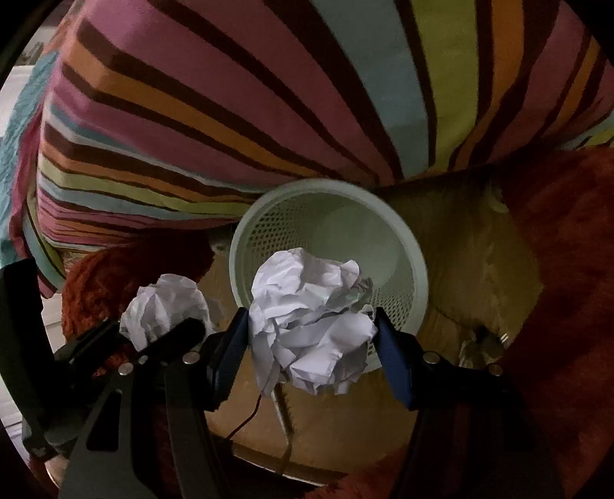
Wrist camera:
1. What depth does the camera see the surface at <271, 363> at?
4.0 in.
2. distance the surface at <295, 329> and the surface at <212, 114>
4.8 in.
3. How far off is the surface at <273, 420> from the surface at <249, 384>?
6.3 in.
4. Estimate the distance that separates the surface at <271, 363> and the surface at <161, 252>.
13.1 in.
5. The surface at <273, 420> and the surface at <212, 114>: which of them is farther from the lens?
The surface at <273, 420>.
